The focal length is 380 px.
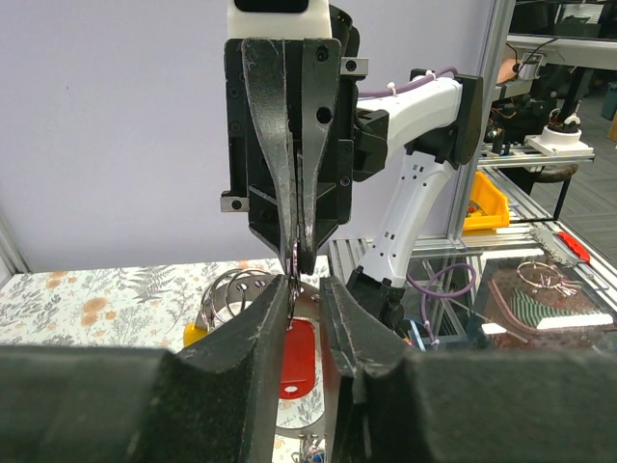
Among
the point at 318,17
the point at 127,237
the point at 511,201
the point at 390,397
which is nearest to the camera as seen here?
the point at 390,397

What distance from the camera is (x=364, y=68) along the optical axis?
0.208 metres

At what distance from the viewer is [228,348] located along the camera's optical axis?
0.249 feet

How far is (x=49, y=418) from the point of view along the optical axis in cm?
3.0

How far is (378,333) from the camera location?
0.286 ft

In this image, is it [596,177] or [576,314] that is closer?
[576,314]

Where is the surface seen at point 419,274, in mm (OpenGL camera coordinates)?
(234, -81, -804)

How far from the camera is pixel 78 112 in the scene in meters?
0.700

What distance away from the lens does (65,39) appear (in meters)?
0.634

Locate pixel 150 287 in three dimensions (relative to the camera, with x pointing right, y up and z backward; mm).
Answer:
(-335, -107, -780)

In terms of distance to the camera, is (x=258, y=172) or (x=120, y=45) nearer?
(x=258, y=172)

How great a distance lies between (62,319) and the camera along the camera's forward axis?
0.709 metres

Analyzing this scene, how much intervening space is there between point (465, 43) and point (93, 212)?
0.829 meters

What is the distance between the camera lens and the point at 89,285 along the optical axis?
0.792 metres

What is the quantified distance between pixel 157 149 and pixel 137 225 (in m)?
0.191

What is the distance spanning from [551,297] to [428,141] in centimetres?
44.5

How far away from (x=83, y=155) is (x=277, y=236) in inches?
28.44
